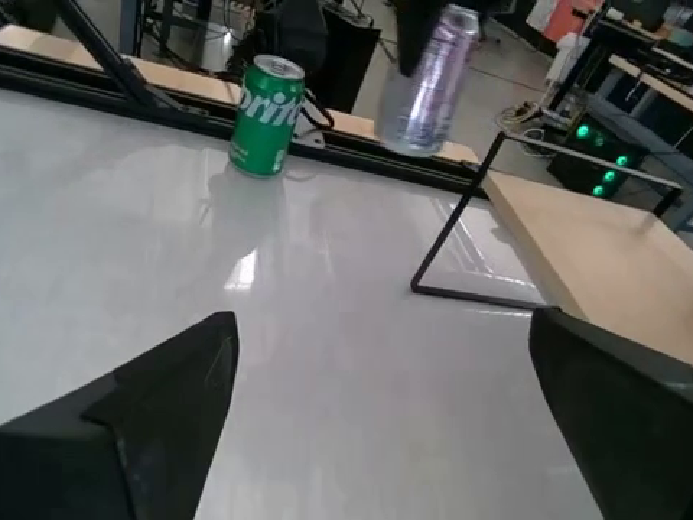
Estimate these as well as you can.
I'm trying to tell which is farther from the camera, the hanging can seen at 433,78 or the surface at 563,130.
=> surface at 563,130
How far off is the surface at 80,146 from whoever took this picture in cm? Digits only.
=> 48
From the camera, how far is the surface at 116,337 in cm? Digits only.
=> 33
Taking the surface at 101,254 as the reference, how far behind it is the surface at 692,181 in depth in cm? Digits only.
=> 272
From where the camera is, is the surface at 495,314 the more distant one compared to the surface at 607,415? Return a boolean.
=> True
